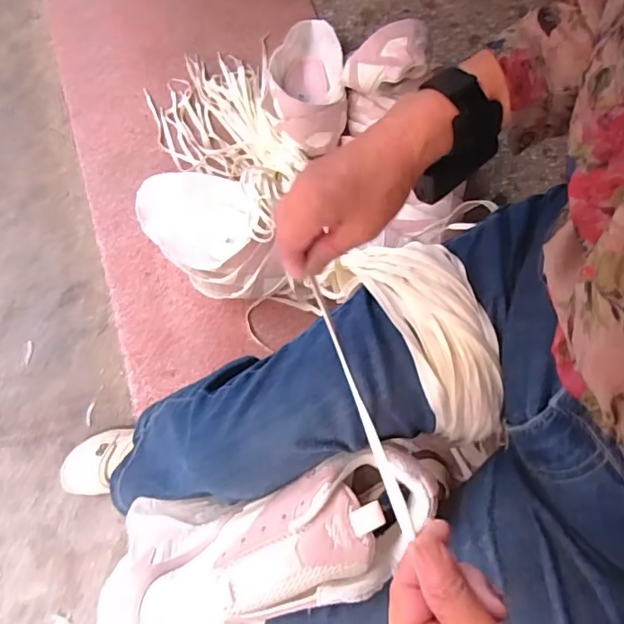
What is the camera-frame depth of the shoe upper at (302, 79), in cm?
91.7
